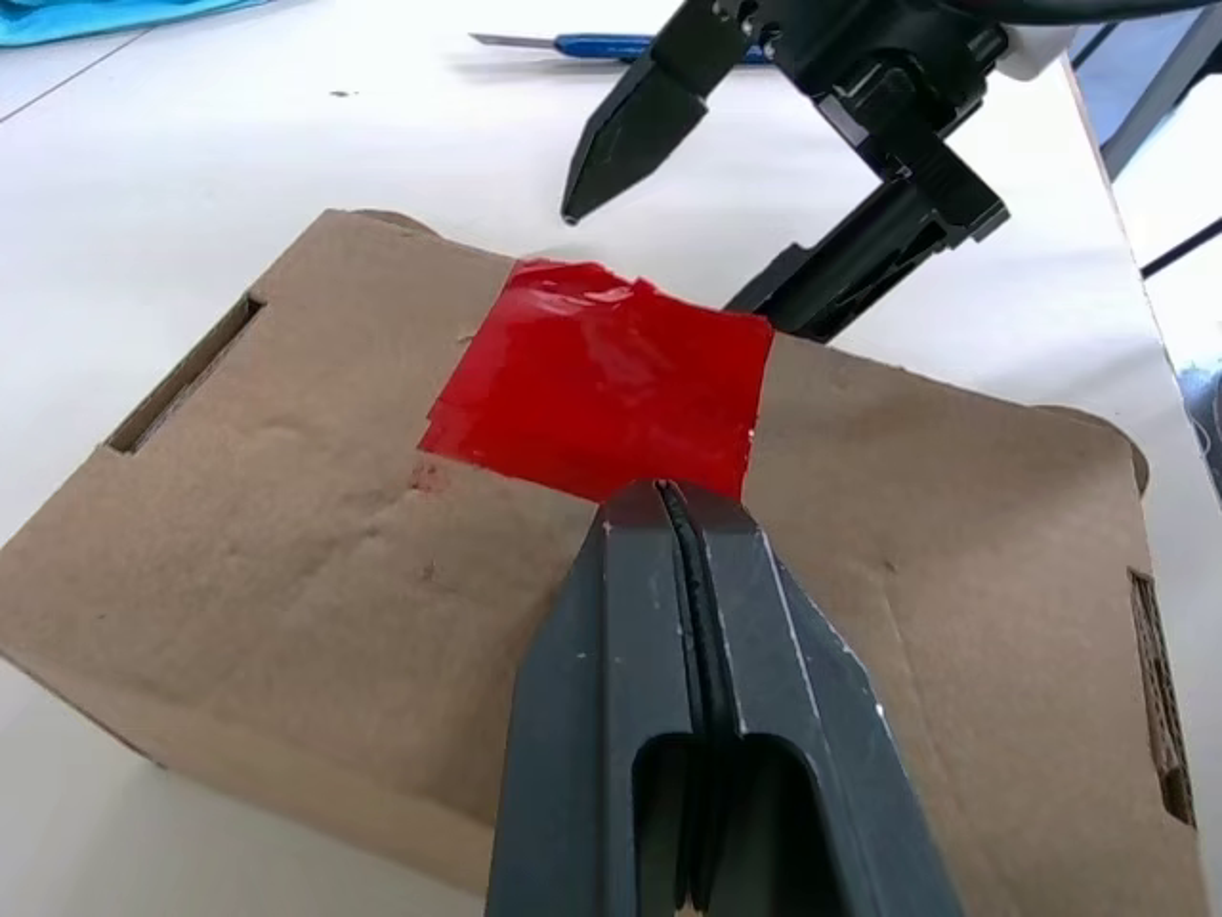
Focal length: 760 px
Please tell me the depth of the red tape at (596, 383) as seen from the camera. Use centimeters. 12.3 cm
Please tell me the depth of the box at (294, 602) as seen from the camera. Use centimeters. 9.4 cm
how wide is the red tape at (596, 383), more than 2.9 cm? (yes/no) yes
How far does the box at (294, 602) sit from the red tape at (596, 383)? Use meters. 0.056 m
